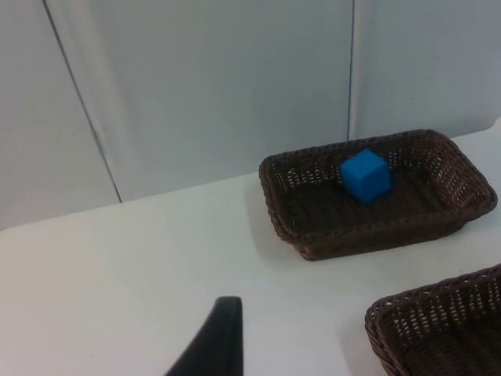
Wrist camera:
<question>Can you estimate how wide the blue cube near (365, 175) actually is? (in mm)</question>
<answer>That'd be about 73 millimeters.</answer>
